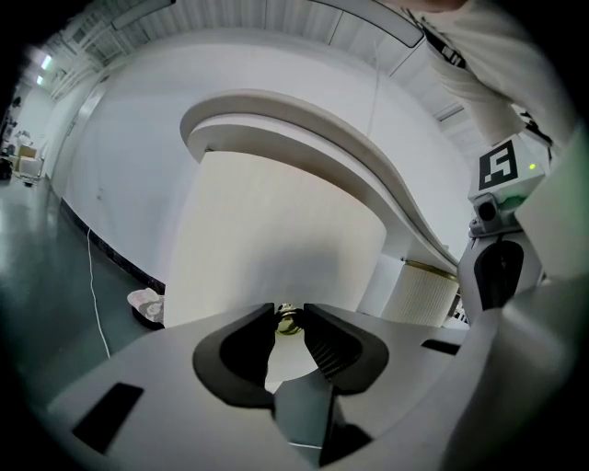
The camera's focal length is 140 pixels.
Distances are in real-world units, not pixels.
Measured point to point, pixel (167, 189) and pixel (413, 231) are 105.9 cm apart.
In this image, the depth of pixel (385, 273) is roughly 71.9 cm.
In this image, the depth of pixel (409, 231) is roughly 21.1 cm.
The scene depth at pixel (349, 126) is 9.7 cm.
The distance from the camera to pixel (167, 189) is 61.7 cm.
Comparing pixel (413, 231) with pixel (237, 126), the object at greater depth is pixel (413, 231).
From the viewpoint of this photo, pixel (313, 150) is 12.0 cm away.
